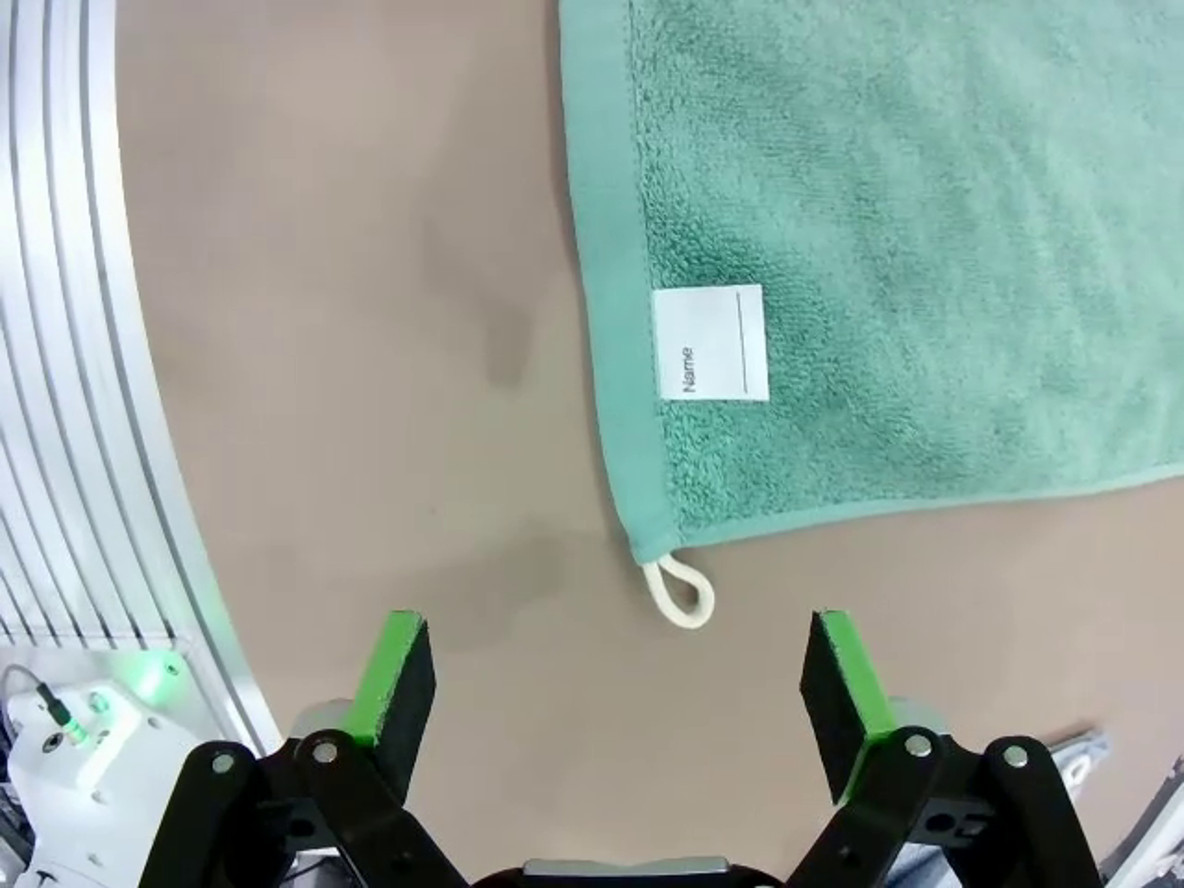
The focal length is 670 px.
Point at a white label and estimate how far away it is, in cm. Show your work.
Position in the image: (711, 343)
Edge pixels: (707, 288), (713, 401)
Size in pixels = √((713 - 707)² + (401 - 288)²) = 113 px
Actual size ≈ 3.3 cm
Depth = focal length × actual size / size in pixels = 670 × 3.3 / 113 = 19.6 cm
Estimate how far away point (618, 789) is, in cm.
25.9
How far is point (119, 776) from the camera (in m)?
0.321
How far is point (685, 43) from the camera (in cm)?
15.8
